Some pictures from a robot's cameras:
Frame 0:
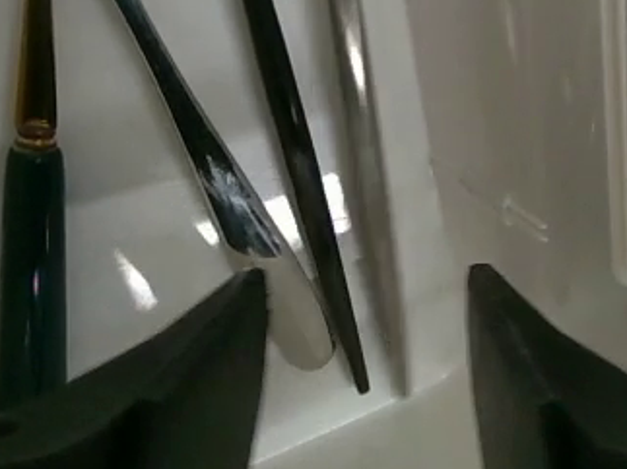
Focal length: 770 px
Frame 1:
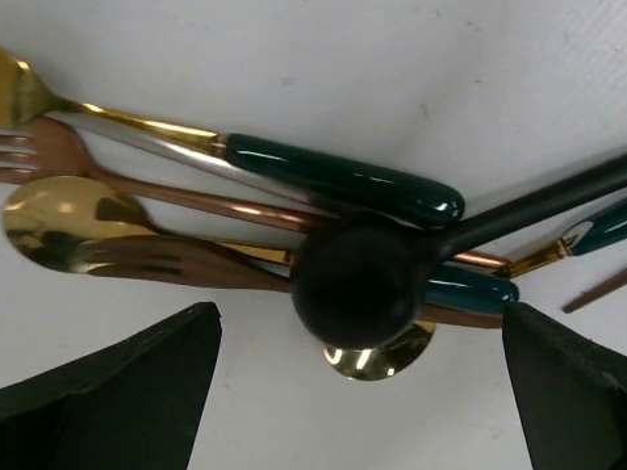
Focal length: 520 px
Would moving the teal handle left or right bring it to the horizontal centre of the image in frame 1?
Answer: Left.
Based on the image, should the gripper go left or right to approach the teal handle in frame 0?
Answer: Left.
